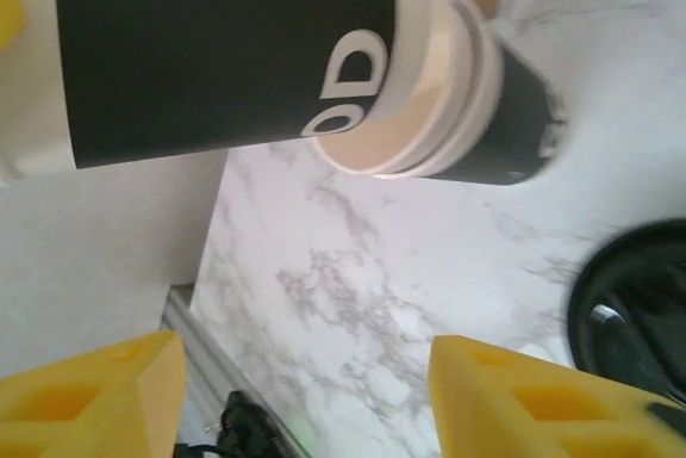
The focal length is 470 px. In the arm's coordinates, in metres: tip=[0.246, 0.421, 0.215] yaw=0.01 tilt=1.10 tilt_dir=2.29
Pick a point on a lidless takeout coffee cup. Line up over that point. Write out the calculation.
Lidless takeout coffee cup: pixel (223, 29)
Where the gripper would land: (604, 343)
Gap right in the image ~ -0.001 m
Gap up in the image ~ 0.067 m
Image right, in the arm's axes = (cos(yaw), sin(yaw)) = (cos(0.01), sin(0.01)) = (1.000, 0.010)
Image up, in the arm's axes = (-sin(yaw), cos(yaw)) = (-0.010, 1.000)
Move = gap right * image right + gap up * image up = -0.001 * (1.000, 0.010) + 0.067 * (-0.010, 1.000) = (-0.002, 0.067) m
New position = tip + move = (0.246, 0.421) + (-0.002, 0.067) = (0.244, 0.488) m
Distance to move = sqrt((-0.002)**2 + 0.067**2) = 0.067 m
Lined up to begin with (within 0.02 m)? 0.067 >= 0.02, so no
